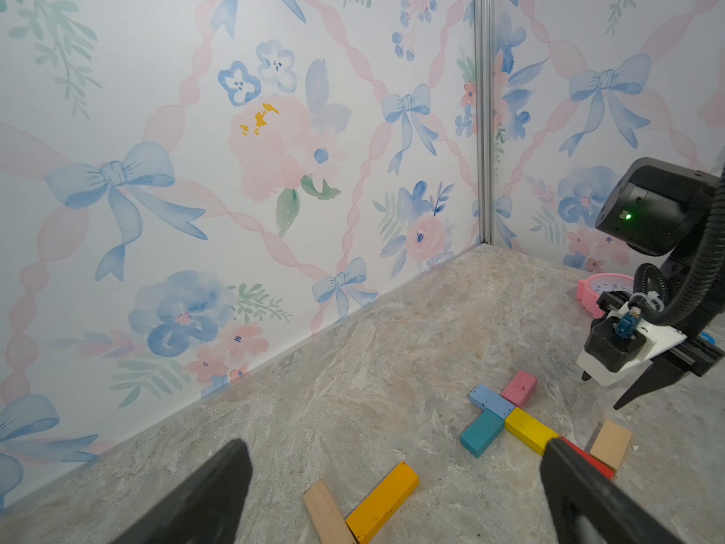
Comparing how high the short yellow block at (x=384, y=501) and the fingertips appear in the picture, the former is lower.
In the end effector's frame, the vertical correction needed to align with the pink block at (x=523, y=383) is 25.3 cm down.
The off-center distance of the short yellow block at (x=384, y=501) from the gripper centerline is 1.6 cm left.
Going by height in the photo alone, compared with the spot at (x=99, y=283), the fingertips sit lower.
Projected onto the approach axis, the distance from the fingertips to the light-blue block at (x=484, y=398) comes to 26.3 cm.
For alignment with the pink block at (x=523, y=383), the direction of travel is right.
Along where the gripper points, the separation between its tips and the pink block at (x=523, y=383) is 28.1 cm.
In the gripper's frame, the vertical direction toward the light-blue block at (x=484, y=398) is down.
